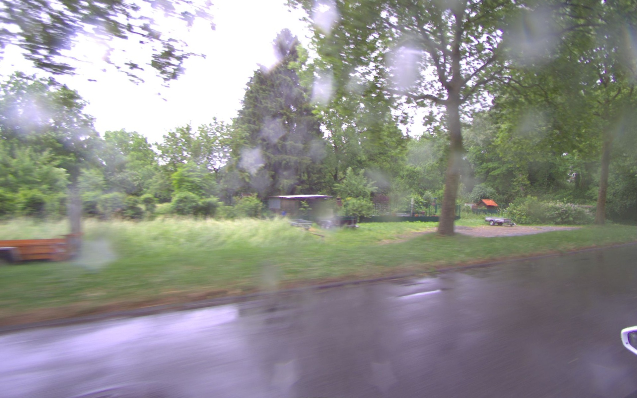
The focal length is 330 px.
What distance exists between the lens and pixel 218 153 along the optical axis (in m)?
37.6

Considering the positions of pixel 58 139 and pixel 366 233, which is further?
pixel 58 139

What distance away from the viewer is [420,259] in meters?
7.19

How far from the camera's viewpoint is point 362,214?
3132 centimetres

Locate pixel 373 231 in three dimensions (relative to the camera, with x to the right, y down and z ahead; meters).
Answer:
(3.50, 1.90, 21.88)

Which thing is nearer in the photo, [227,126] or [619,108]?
[619,108]

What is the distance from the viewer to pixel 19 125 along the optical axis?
40797 mm

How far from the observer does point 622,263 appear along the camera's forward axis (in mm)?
8038

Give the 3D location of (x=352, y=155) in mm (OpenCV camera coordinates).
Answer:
(4178, -5955, 43575)

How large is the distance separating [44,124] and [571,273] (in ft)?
188

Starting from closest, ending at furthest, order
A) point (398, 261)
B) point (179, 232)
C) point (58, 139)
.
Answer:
point (398, 261) < point (179, 232) < point (58, 139)

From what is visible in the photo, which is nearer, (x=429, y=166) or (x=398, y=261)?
(x=398, y=261)

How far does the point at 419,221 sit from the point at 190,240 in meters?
21.9

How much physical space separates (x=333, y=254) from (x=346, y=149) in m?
38.0

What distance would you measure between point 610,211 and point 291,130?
130 feet

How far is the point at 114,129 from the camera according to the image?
190ft

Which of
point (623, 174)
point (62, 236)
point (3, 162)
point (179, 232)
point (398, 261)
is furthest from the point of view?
point (623, 174)

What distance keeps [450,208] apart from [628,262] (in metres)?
5.39

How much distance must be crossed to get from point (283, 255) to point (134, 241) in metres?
10.2

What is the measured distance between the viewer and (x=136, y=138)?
5885 cm

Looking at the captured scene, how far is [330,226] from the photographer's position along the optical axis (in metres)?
23.7

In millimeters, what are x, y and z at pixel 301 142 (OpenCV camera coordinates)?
(-2201, -6409, 36949)

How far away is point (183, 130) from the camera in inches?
1295
